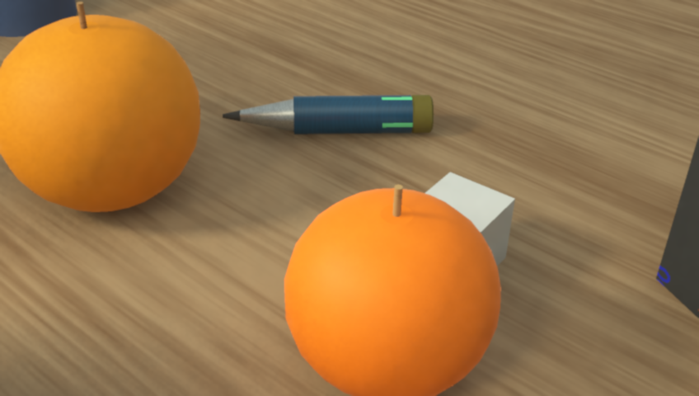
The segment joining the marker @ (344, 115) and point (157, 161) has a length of 10.5cm.
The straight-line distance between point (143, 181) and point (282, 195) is 6.5cm.
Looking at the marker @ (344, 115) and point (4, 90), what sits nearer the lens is point (4, 90).
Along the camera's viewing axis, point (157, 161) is 33.7cm out.
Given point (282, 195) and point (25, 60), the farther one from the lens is point (282, 195).
